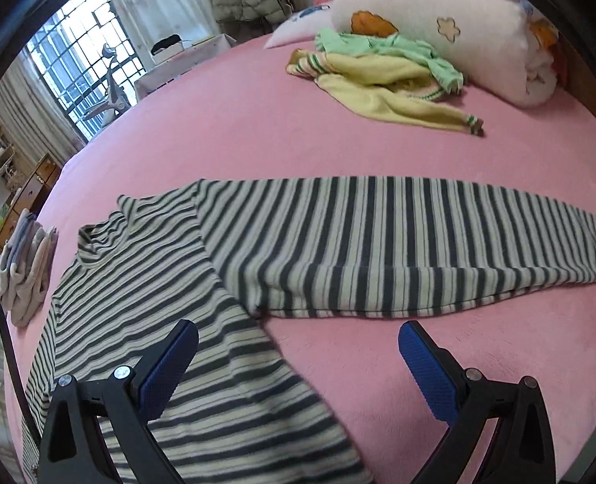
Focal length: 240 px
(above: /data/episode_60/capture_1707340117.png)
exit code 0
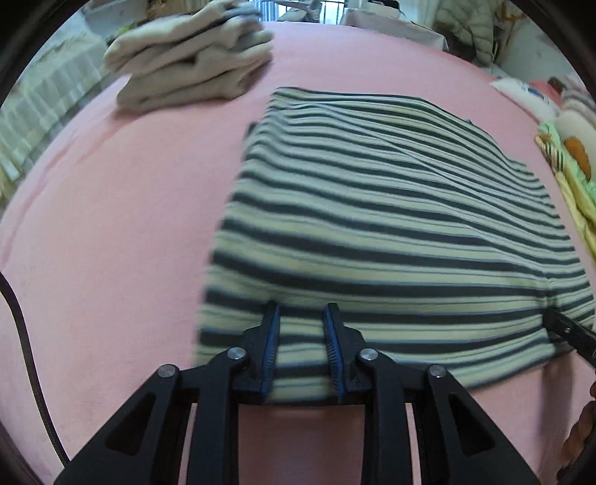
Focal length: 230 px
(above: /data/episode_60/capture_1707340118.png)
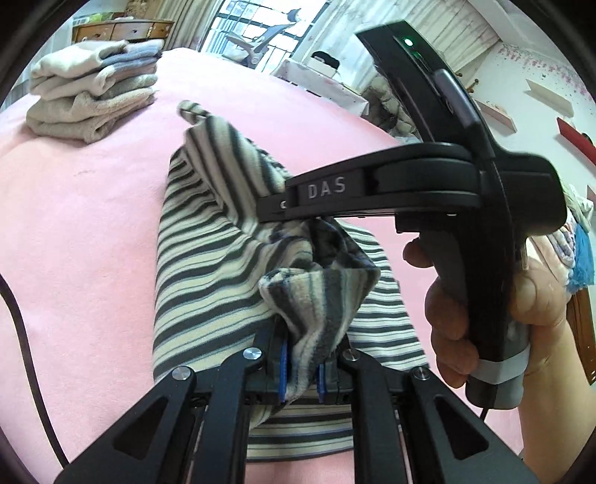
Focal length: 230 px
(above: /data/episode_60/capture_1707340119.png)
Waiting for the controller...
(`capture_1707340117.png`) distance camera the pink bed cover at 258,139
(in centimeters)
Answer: About 33.0 centimeters.
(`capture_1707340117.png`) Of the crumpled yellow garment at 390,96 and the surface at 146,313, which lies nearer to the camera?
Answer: The surface at 146,313.
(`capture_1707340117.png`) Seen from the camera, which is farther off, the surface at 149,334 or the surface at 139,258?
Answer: The surface at 139,258.
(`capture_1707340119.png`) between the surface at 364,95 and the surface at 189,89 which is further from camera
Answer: The surface at 364,95.
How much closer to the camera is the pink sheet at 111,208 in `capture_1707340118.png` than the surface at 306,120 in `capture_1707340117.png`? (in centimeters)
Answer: 18.3 centimeters.
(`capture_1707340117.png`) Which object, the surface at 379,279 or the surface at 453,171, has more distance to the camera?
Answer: The surface at 453,171.
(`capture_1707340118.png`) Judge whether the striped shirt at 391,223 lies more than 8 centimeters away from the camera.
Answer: Yes.
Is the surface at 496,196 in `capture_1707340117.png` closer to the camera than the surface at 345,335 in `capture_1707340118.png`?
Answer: No.
